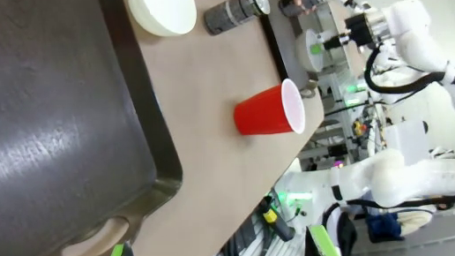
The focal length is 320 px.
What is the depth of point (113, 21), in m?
0.372
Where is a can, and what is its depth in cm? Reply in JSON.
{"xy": [233, 10], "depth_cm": 52.7}
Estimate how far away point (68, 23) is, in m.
0.325
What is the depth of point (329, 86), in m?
2.631
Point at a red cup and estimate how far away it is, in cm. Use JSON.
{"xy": [270, 109], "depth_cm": 52.6}
